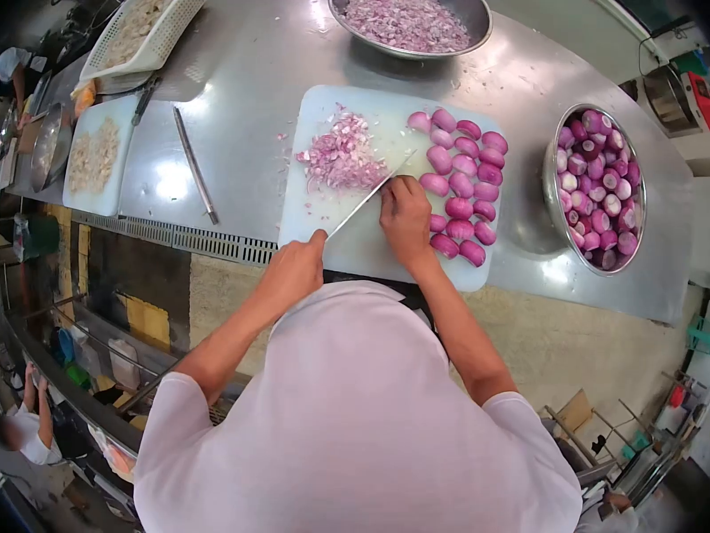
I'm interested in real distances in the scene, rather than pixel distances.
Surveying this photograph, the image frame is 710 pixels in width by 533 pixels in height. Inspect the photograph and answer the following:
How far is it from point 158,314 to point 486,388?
204.7cm

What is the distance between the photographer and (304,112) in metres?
0.44

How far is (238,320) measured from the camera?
1.105 ft

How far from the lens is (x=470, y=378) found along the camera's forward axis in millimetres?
379

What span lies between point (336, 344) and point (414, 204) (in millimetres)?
221

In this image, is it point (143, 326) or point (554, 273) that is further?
point (143, 326)

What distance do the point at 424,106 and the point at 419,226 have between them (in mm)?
252

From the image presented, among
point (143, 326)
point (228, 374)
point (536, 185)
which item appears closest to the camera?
point (228, 374)

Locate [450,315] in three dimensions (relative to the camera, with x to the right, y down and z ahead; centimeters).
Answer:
(14.2, 7.3, 38.6)

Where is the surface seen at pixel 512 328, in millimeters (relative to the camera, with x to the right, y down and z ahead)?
(985, 390, 1465)

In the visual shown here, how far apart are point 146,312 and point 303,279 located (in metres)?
1.95

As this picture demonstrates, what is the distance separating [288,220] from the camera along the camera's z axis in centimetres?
46.8

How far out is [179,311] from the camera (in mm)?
1544

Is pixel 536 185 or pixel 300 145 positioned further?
pixel 536 185

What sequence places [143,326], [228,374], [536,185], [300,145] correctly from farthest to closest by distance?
[143,326]
[536,185]
[300,145]
[228,374]

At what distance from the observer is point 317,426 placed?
176mm

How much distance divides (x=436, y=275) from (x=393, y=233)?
0.09 meters

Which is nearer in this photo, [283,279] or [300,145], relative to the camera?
[283,279]

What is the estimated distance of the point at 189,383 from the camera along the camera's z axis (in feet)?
0.87

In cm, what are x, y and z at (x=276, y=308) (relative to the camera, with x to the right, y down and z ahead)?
(-10.2, 5.4, 34.1)

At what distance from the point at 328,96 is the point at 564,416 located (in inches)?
109.01

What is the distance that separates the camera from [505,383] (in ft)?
1.07

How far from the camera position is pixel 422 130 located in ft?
1.41
